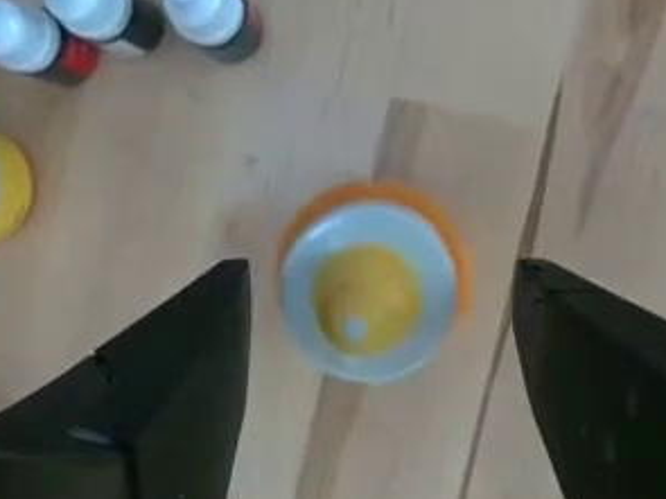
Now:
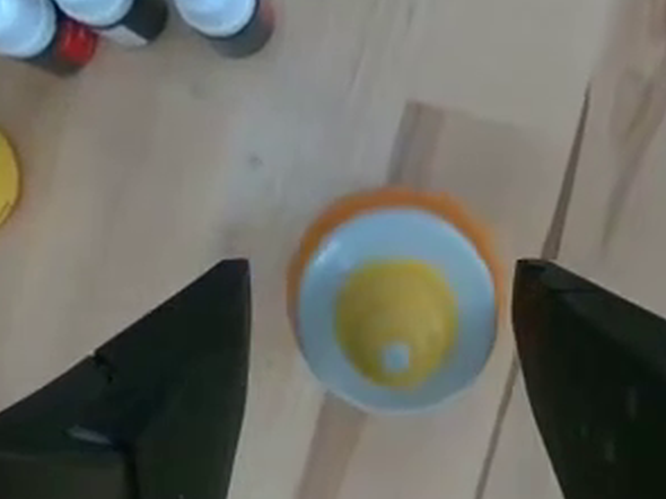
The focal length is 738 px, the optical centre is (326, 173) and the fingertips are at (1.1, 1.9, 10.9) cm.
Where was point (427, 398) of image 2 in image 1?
[398, 366]
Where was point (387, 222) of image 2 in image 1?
[358, 214]
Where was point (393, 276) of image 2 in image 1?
[360, 260]
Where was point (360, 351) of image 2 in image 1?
[329, 325]
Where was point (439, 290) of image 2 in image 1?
[401, 269]
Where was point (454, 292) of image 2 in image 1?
[416, 270]
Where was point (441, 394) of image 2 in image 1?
[409, 361]
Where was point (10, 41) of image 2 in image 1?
[18, 58]
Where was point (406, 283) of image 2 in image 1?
[370, 265]
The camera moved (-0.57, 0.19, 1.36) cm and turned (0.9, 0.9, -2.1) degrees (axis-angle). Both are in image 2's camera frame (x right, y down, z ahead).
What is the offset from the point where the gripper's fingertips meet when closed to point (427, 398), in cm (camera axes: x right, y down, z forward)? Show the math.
Match in image 1: (398, 366)
Lens distortion: small
Corrected for the turn = (398, 366) rotated by (-0.9, -0.9, 2.1) degrees = (379, 380)
Shift in x = 379 - 427 = -48 px
Pixels from centre = 379 - 326 = 53 px
Depth = (focal length * move right - pixels from centre * move ahead) / shift = (738 * (-0.57) - 53 * 1.36) / (-48) = (-420.66 - 72.08) / (-48) = -492.74 / (-48) = 10.3 cm
Right of the camera = (x - centre x) * depth / focal length = (427 - 326) * 10.3 / 738 = 1.4 cm
Down from the camera = (y - centre y) * depth / focal length = (398 - 173) * 10.3 / 738 = 3.1 cm
Offset = (right, down, depth) - fingertips = (1.4, 3.1, 10.3) - (1.1, 1.9, 10.9) = (0.3, 1.2, -0.6) cm
Between the fingers? maybe
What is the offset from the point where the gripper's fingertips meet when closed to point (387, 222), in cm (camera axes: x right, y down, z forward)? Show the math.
Match in image 1: (358, 214)
Lens distortion: small
Corrected for the turn = (358, 214) rotated by (-0.9, -0.9, 2.1) degrees = (345, 227)
Shift in x = 345 - 387 = -42 px
Pixels from centre = 345 - 326 = 19 px
Depth = (focal length * move right - pixels from centre * move ahead) / shift = (738 * (-0.57) - 19 * 1.36) / (-42) = (-420.66 - 25.84) / (-42) = -446.5 / (-42) = 10.6 cm
Right of the camera = (x - centre x) * depth / focal length = (387 - 326) * 10.6 / 738 = 0.9 cm
Down from the camera = (y - centre y) * depth / focal length = (222 - 173) * 10.6 / 738 = 0.7 cm
Offset = (right, down, depth) - fingertips = (0.9, 0.7, 10.6) - (1.1, 1.9, 10.9) = (-0.2, -1.2, -0.3) cm
Between the fingers? maybe
